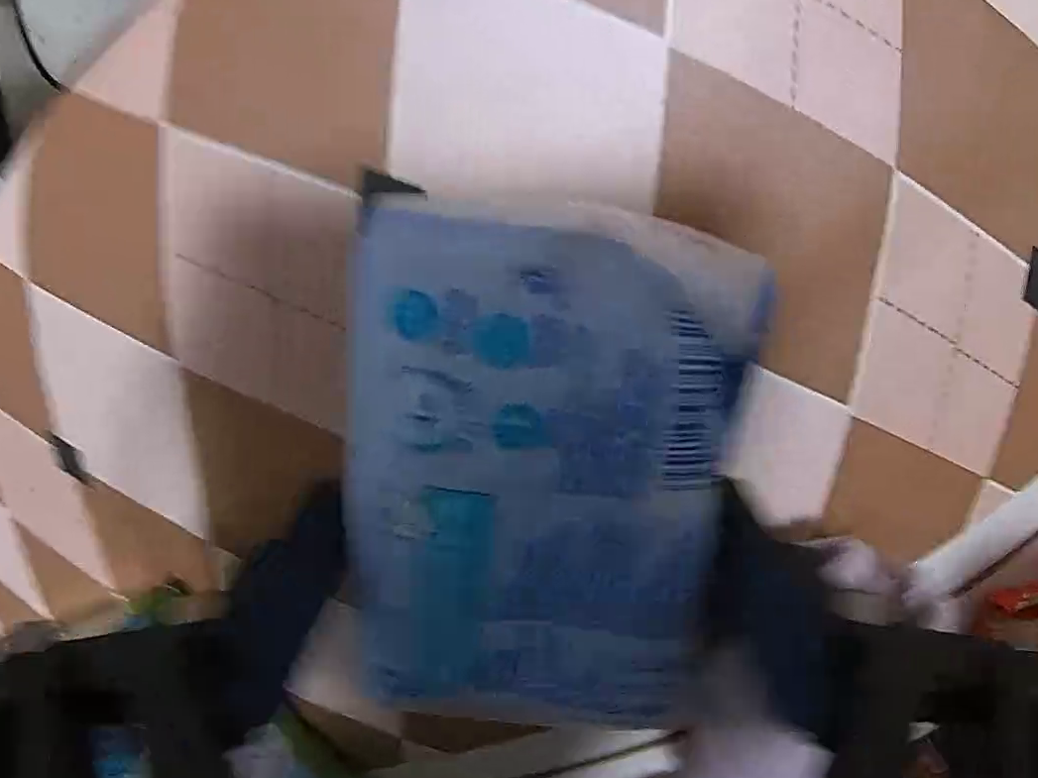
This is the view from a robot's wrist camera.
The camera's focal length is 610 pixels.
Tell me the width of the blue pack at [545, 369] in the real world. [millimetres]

56 millimetres

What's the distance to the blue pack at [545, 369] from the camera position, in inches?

3.3 inches

